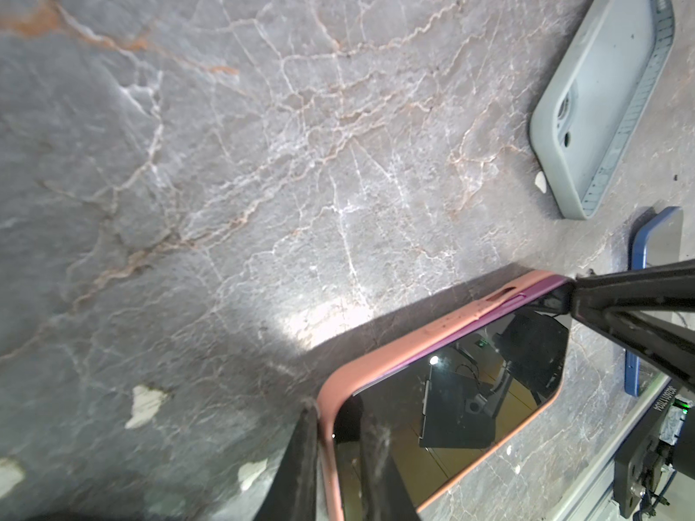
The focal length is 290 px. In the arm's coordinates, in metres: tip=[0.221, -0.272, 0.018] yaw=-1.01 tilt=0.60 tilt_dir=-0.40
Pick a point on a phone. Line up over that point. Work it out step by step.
Phone: at (461, 380)
Spot straight below the gripper: (337, 425)
Offset right in the picture ≈ 0.056 m
Offset up in the picture ≈ 0.000 m
Picture right, in the arm's axes = (cos(yaw), sin(yaw)) = (cos(-1.01), sin(-1.01)) = (0.532, -0.847)
Picture up, in the arm's axes = (-sin(yaw), cos(yaw)) = (0.847, 0.532)
Move = offset right × picture right + offset up × picture up = 0.056 × (0.532, -0.847) + 0.000 × (0.847, 0.532) = (0.030, -0.047) m
New position = tip + move = (0.221, -0.272) + (0.030, -0.047) = (0.251, -0.319) m
Distance to move = √(0.030² + (-0.047)²) = 0.056 m
Lined up already (within 0.02 m)? 0.056 ≥ 0.02, so no
